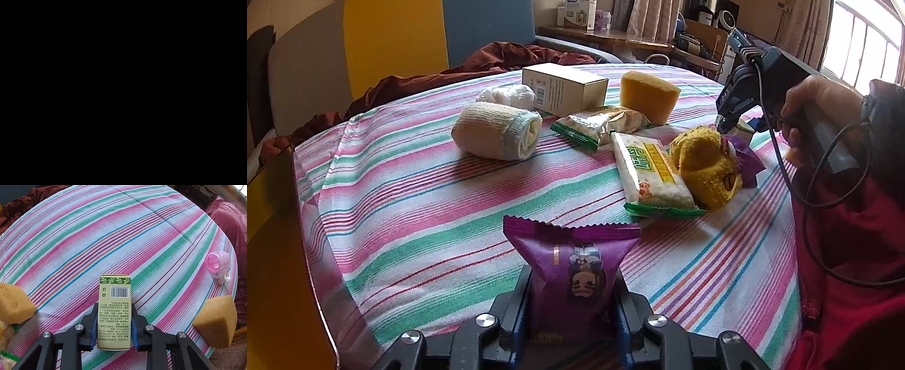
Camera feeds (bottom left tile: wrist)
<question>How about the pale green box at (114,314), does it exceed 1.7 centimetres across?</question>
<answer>Yes.</answer>
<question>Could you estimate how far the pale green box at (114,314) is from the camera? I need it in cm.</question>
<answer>~9.4 centimetres.</answer>
